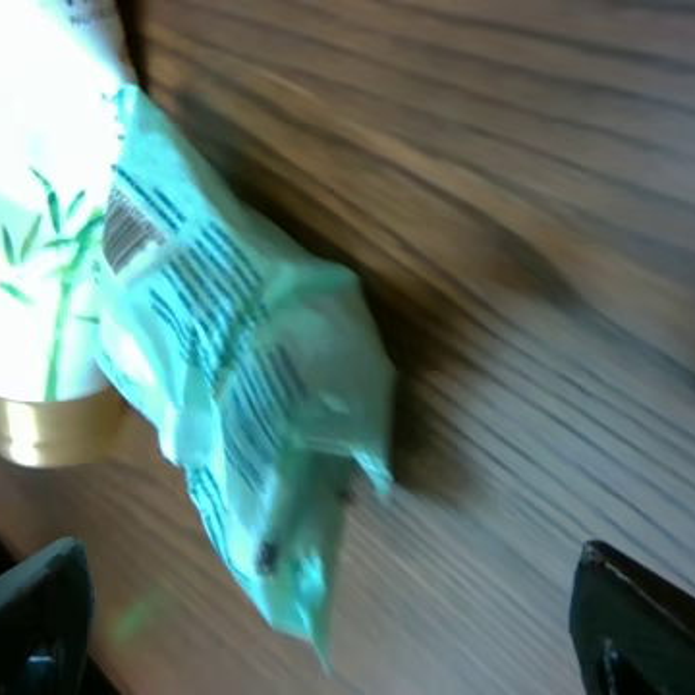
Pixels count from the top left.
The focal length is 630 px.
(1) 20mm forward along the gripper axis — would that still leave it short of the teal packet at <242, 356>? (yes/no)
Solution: yes
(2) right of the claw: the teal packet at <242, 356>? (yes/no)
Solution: no
